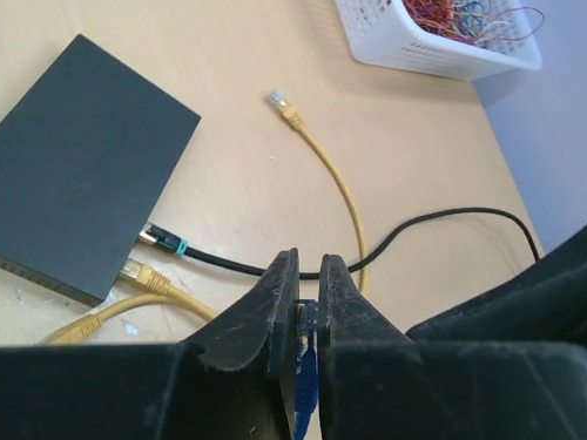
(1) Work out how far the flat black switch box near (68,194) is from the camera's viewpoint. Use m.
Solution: Around 0.288 metres
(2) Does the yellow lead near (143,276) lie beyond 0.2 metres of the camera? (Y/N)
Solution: Y
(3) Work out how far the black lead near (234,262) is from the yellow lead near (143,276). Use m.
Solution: Around 0.070 metres
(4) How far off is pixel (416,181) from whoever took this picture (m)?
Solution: Around 0.547 metres
